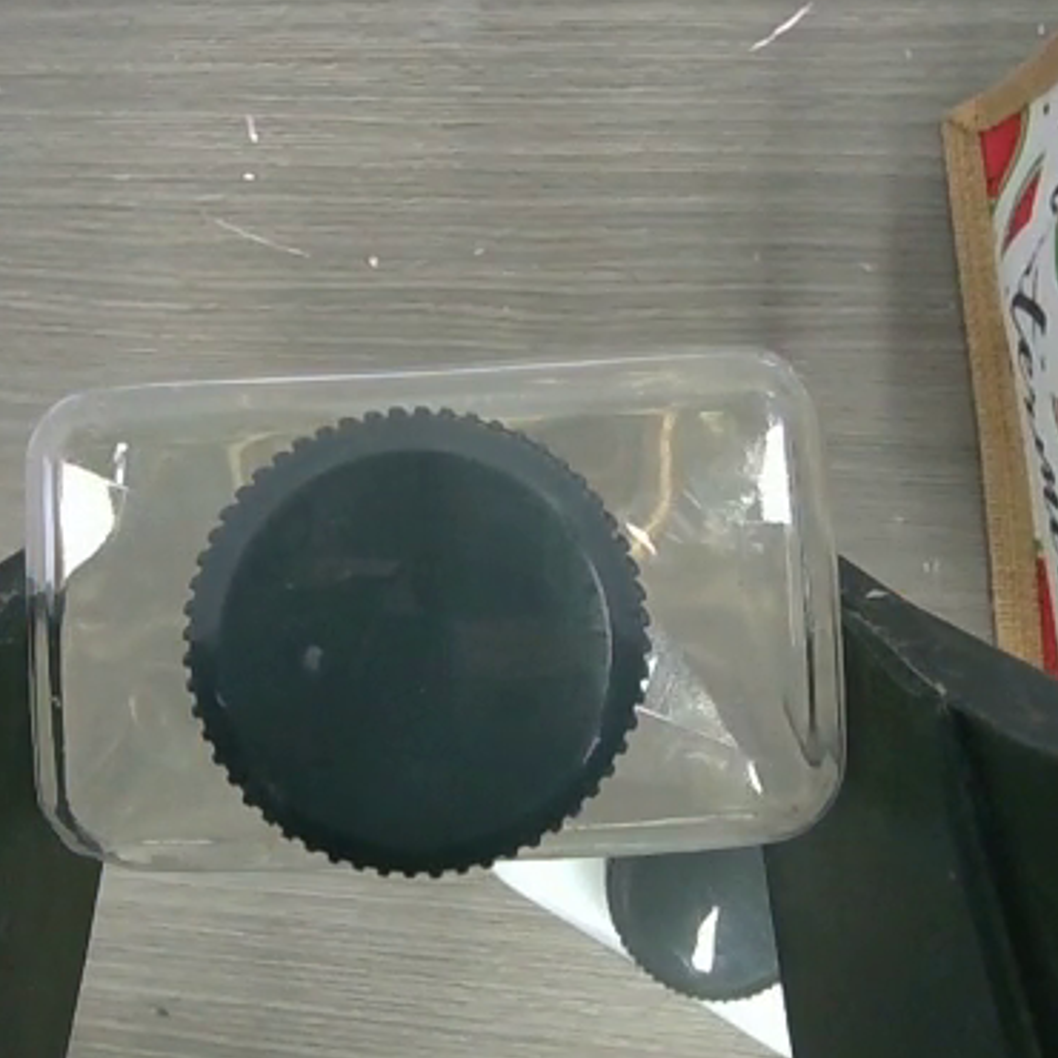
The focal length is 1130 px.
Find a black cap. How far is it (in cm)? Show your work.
Pixel: (421, 604)
Edge pixels: (343, 861), (488, 424)
Span in pixels = sqrt((488 - 343)^2 + (861 - 424)^2) = 460 px
Actual span ≈ 3.6 cm
Depth = focal length * actual span / span in pixels = 1130 * 3.6 / 460 = 8.8 cm
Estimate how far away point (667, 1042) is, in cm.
34.8
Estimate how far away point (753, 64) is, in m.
0.378
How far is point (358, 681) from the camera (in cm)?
8.5
